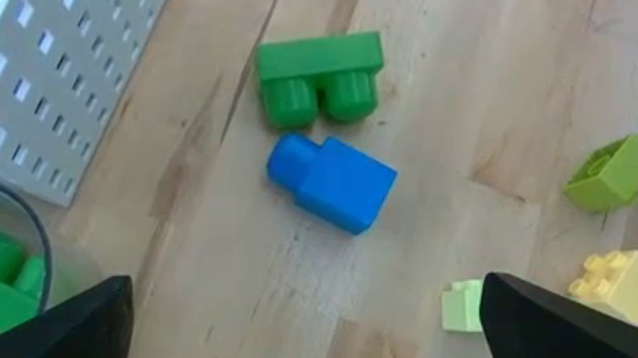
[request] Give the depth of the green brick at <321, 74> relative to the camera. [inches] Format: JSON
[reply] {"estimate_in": 10.4}
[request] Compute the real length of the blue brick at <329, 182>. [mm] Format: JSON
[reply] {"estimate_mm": 58}
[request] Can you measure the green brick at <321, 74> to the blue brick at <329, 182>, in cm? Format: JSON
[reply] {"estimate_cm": 5.6}
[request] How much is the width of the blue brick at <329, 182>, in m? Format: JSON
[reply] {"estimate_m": 0.036}
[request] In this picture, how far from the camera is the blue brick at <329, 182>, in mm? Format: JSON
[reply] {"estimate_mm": 251}
